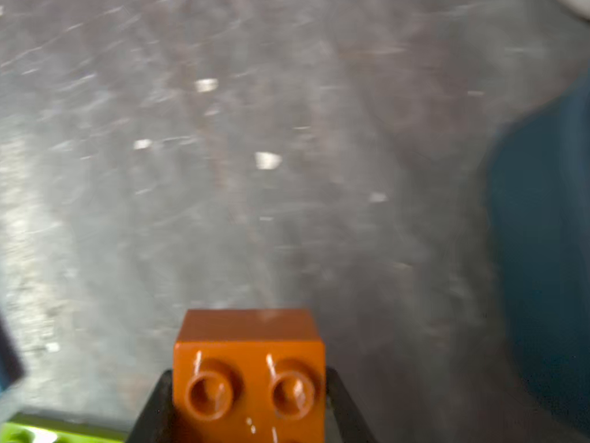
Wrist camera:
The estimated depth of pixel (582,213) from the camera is 15.1 cm.
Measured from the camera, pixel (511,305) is 20.2 cm away.
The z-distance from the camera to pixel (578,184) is 15.2 cm.
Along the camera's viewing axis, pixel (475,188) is 21.9 cm out.
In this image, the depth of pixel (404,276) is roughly 20.7 cm.
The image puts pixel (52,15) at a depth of 17.5 cm.
